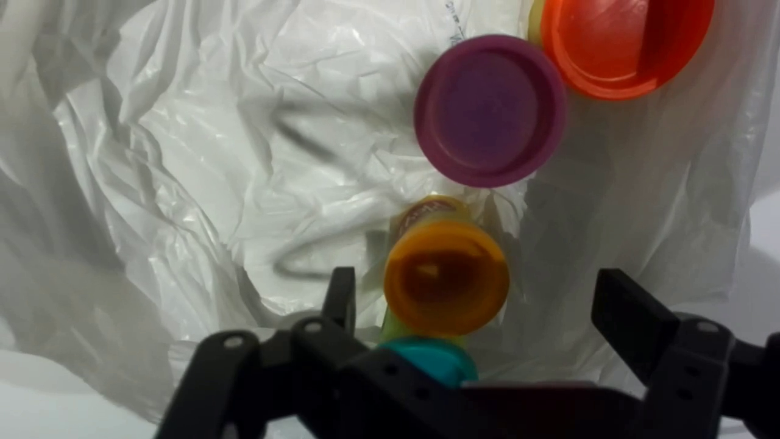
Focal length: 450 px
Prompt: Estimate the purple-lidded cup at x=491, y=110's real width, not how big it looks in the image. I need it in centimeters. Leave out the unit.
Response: 5.0

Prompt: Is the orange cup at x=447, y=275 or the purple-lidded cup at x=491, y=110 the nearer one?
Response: purple-lidded cup

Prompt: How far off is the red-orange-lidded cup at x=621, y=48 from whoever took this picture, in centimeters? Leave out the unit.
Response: 14.7

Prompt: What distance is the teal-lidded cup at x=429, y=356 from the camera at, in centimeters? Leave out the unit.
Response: 18.4

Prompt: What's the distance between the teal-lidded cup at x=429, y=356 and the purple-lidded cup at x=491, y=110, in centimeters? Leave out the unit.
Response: 10.0

